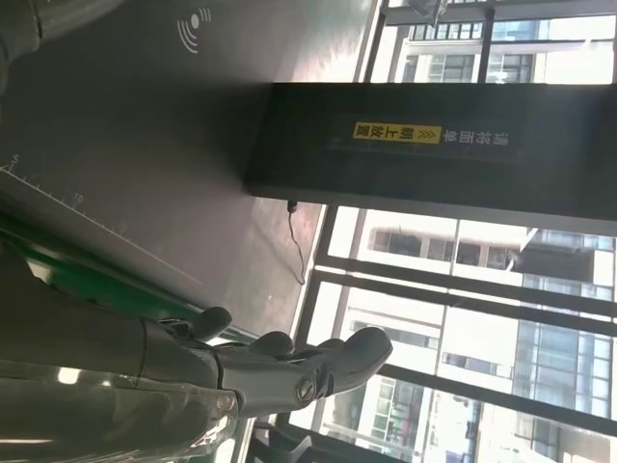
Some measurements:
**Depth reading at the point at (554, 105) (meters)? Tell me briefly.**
It's 0.394 metres away.

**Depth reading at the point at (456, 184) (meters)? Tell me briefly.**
It's 0.397 metres away.

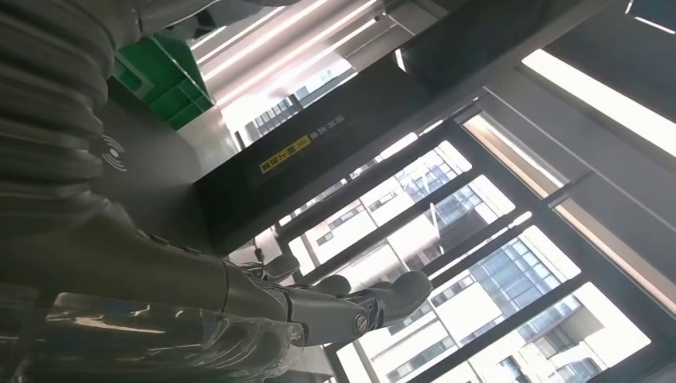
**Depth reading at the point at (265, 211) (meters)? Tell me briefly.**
It's 0.486 metres away.

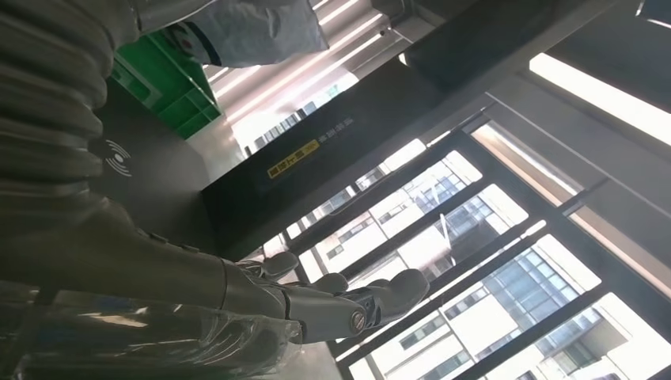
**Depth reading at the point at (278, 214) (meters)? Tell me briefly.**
It's 0.464 metres away.

